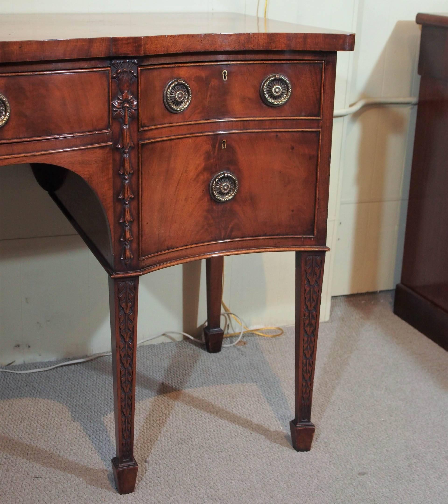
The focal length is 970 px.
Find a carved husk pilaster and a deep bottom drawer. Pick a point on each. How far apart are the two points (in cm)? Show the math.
Carved husk pilaster: at (125, 144), depth: about 189.7 cm
Deep bottom drawer: at (254, 197), depth: about 206.5 cm
Gap across the image: about 27.6 cm
Depth gap = 206.5 - 189.7 = 16.8 cm
Distance = sqrt(gap across the image^2 + depth gap^2) = sqrt(27.6^2 + 16.8^2) = 32.3 cm
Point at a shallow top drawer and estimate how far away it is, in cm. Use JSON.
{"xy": [229, 92], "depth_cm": 196.8}
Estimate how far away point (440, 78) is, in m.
2.744
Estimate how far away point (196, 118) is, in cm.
196.0
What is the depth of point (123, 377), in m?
2.088
